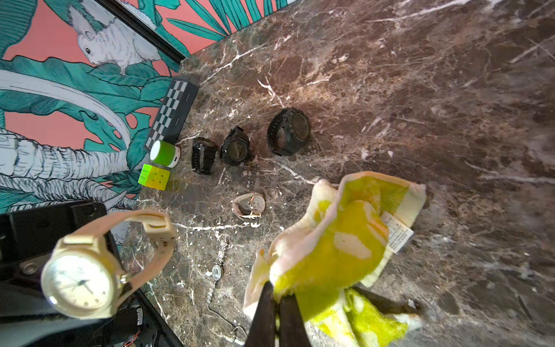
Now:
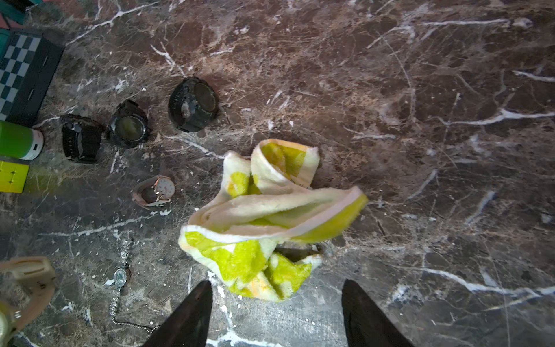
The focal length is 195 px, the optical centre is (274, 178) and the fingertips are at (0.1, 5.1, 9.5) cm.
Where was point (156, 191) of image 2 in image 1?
[250, 206]
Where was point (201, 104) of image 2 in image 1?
[296, 132]
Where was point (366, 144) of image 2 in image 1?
[502, 187]
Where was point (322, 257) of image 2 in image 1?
[422, 319]
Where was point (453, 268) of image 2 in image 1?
out of view
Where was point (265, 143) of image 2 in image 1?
[359, 176]
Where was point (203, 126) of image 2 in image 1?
[295, 151]
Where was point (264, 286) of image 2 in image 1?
[346, 332]
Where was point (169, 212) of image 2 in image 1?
[258, 225]
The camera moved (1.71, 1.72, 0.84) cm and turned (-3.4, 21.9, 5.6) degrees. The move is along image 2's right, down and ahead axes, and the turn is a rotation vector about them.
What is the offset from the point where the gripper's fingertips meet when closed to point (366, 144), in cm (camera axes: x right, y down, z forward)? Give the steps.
Match in image 1: (502, 187)
Lens distortion: small, but non-square pixels can throw off triangulation
Estimated depth ≈ 24.1 cm
Right of the camera ≈ 11.3 cm
Down from the camera ≈ -3.9 cm
Offset = (right, down, depth) - fingertips = (11.3, -3.9, 24.1) - (0.1, 5.1, 9.5) = (11.2, -9.0, 14.6) cm
Would the fingertips close on that exact spot? no
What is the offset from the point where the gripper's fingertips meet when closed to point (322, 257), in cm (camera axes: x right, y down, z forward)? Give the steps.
Match in image 1: (422, 319)
Lens distortion: small, but non-square pixels can throw off triangulation
Estimated depth ≈ 22.2 cm
Right of the camera ≈ 5.4 cm
Down from the camera ≈ 8.4 cm
Offset = (right, down, depth) - fingertips = (5.4, 8.4, 22.2) - (0.1, 5.1, 9.5) = (5.3, 3.3, 12.7) cm
Would the fingertips close on that exact spot? no
